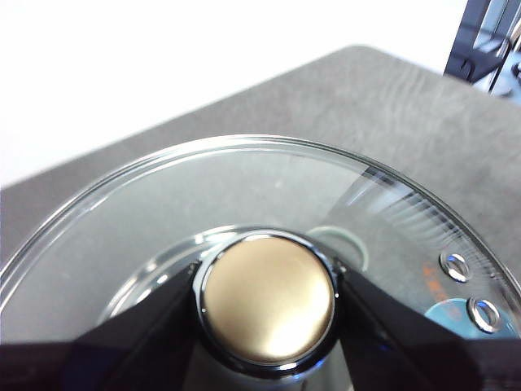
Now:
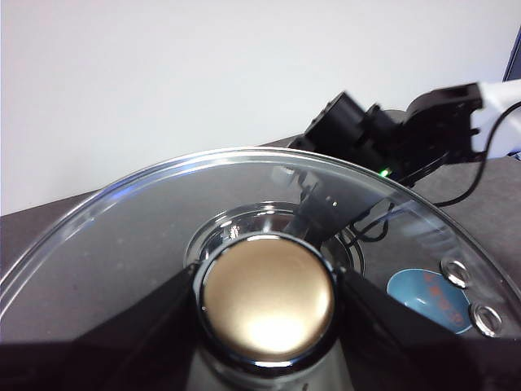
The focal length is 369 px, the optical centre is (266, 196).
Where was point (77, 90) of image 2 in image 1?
out of view
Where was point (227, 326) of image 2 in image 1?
moved
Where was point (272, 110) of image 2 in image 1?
[209, 61]
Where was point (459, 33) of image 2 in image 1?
out of view
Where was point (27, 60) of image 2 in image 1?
out of view
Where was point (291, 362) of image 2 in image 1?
moved
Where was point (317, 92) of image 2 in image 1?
[266, 32]
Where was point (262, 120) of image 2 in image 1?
[198, 77]
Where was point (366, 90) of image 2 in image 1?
[326, 25]
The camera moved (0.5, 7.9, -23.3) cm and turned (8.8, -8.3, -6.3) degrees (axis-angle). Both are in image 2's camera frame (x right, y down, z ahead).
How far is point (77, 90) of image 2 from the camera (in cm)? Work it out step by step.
Same point in image 1: out of view, so can't triangulate
Depth: about 74.1 cm
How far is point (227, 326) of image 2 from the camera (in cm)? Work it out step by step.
Same point in image 1: it moved, so can't triangulate
Depth: about 9.7 cm
